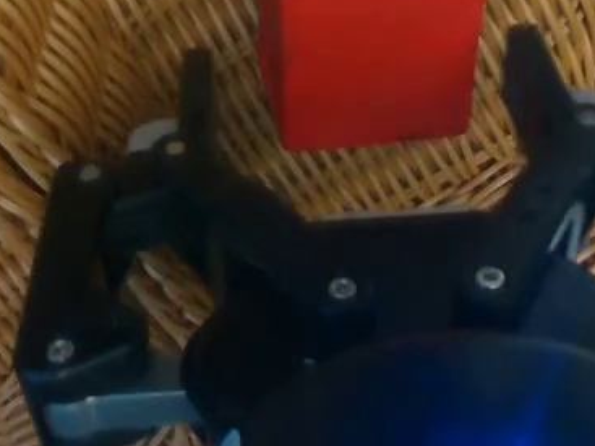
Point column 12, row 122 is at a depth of 0.24 meters.
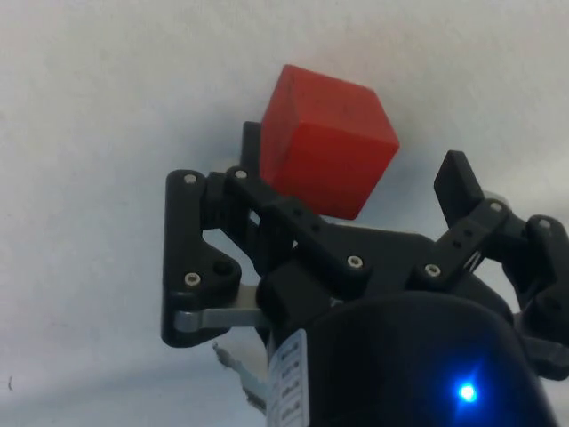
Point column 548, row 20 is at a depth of 0.26 meters.
